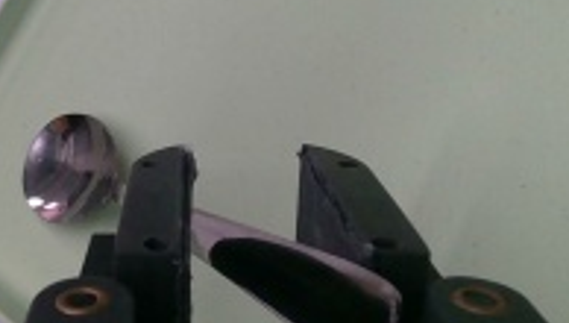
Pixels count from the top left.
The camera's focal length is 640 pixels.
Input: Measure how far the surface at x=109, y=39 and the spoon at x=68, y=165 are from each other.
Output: 0.054 m
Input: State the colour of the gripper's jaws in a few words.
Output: black
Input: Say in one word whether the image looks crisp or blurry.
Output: blurry
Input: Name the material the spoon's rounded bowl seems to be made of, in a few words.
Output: shiny metal
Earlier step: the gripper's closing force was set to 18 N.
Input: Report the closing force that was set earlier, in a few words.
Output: 18 N
